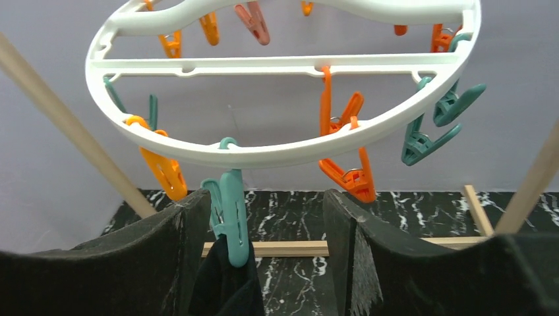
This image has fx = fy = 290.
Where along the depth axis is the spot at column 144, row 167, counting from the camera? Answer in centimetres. Estimated at 75.4 cm.
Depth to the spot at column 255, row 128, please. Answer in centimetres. 59.5 cm, roughly.
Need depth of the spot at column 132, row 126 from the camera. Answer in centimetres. The spot at column 132, row 126 sits about 19.0 cm away.
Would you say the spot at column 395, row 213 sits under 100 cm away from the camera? yes
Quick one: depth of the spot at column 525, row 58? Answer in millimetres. Looks like 407 mm.
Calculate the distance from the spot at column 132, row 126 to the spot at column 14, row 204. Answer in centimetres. About 57.8 cm apart.
